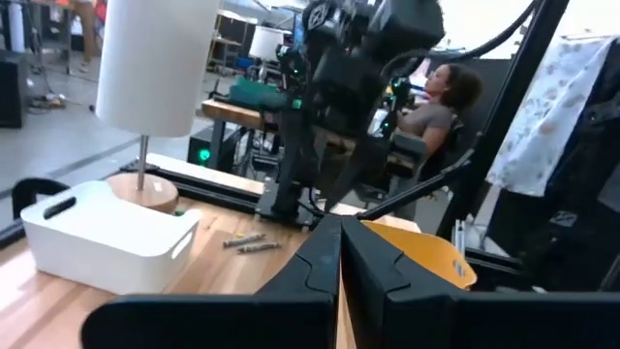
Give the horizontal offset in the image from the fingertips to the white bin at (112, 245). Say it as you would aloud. Twenty-six centimetres to the left.
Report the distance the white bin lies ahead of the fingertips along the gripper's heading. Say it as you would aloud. Twenty-four centimetres.
